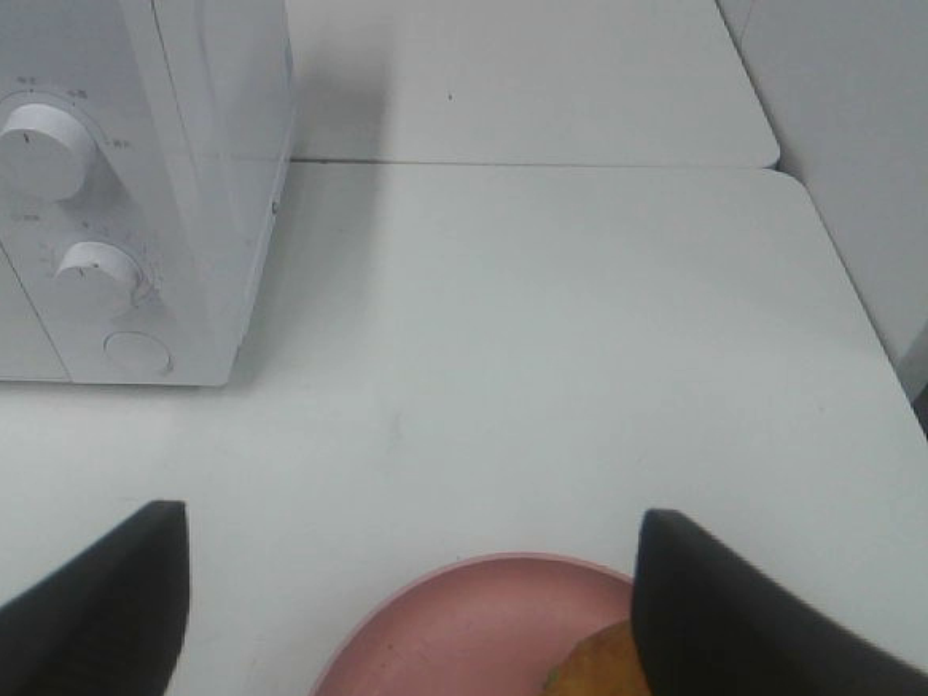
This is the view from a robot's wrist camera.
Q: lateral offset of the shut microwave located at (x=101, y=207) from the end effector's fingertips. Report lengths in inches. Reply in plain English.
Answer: Lining my fingers up with the shut microwave located at (x=101, y=207) takes a sideways move of 5.5 inches to the left.
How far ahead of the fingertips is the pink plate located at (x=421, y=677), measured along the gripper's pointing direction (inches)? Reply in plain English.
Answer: In the gripper's forward direction, the gap from the tips to the pink plate located at (x=421, y=677) measures 7.3 inches.
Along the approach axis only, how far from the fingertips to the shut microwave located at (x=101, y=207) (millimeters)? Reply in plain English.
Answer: Along the tool axis, the shut microwave located at (x=101, y=207) sits beyond the tool tip by 268 millimeters.
